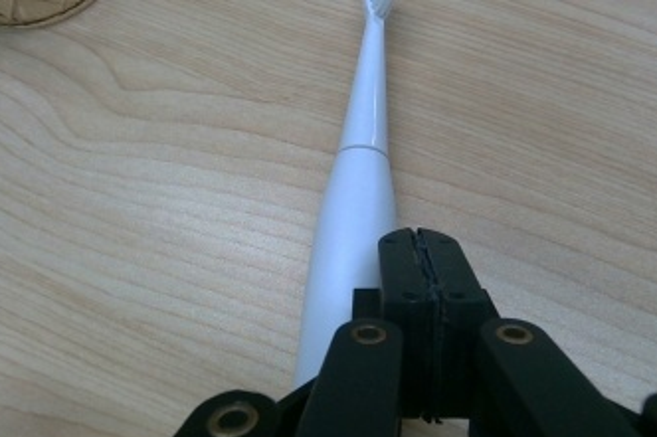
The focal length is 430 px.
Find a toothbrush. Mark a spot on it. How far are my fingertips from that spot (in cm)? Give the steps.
Where the fingertips would meet: at (411, 262), depth: about 11.2 cm
Toothbrush: at (359, 188), depth: about 11.0 cm
Ahead = object depth - fingertip depth = 11.0 - 11.2 = -0.2 cm
Right of the fingertips: about -1.3 cm
Down from the fingertips: about -1.9 cm
Distance = sqrt(ahead^2 + right^2 + down^2) = sqrt((-0.2)^2 + (-1.3)^2 + (-1.9)^2) = 2.3 cm
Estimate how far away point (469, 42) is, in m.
0.159
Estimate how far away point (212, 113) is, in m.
0.156
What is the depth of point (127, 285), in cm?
13.5
